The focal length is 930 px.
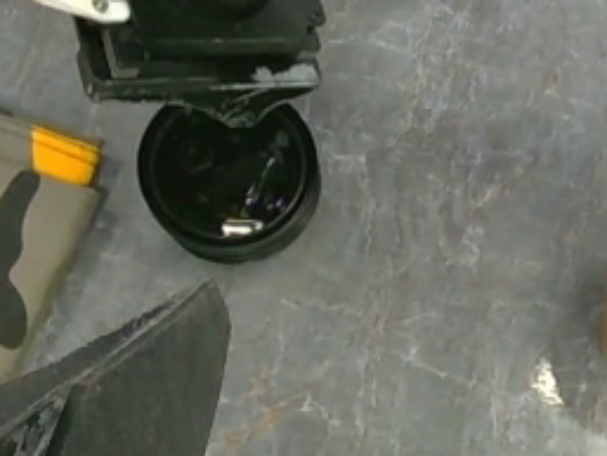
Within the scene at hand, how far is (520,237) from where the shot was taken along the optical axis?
52.7 cm

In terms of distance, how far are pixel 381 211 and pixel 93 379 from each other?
0.438 metres

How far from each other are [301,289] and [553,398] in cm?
15.3

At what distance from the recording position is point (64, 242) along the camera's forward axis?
1.726 feet

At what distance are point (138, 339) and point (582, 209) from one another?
0.447 m

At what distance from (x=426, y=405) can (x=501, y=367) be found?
0.046 metres

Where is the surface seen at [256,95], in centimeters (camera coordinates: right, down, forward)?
(-2.0, -6.1, 43.5)

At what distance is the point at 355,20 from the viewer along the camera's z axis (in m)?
0.579

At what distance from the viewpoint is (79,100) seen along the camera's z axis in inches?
22.72

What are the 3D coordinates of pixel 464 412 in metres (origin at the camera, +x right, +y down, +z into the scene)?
(0.088, 0.100, 0.502)

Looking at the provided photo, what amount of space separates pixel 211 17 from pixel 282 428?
23.6 cm

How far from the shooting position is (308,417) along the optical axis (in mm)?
510

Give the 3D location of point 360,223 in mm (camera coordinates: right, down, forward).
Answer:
(34, -3, 539)

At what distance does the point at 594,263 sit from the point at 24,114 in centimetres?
34.4

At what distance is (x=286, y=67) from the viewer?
406 millimetres

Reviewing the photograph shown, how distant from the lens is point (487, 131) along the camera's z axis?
54.9cm

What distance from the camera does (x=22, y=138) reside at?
53.9 centimetres

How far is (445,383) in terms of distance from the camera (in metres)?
0.507
